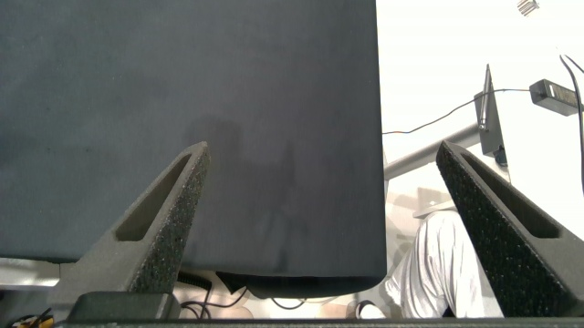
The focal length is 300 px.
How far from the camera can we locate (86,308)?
0.061m

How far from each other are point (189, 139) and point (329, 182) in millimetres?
186

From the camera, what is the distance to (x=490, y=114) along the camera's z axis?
27.19 inches

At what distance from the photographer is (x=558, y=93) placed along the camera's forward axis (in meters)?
0.685

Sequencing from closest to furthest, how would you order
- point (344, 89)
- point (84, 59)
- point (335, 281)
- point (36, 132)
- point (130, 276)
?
point (130, 276) < point (36, 132) < point (84, 59) < point (335, 281) < point (344, 89)

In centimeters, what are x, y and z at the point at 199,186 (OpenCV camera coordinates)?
(-3.7, 0.8, 11.2)

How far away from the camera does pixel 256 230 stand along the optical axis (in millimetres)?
348

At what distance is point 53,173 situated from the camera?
292 mm

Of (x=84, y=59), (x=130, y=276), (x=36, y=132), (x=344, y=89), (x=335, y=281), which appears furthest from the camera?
(x=344, y=89)

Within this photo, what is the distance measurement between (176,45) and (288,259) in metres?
0.305

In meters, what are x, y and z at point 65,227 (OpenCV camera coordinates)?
(-0.222, 0.061, 0.283)

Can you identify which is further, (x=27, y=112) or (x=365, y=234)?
(x=365, y=234)

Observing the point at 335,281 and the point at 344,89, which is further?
the point at 344,89

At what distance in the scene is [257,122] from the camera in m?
0.389

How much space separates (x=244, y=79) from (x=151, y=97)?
11.9 centimetres

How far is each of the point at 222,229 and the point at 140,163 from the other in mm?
115

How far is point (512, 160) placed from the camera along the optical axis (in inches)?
24.31

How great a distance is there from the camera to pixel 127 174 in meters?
0.316

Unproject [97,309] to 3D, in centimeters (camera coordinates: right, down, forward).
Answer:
(-4.1, 3.0, 6.1)

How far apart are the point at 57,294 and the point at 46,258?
286 millimetres

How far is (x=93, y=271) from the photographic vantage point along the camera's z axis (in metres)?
0.070
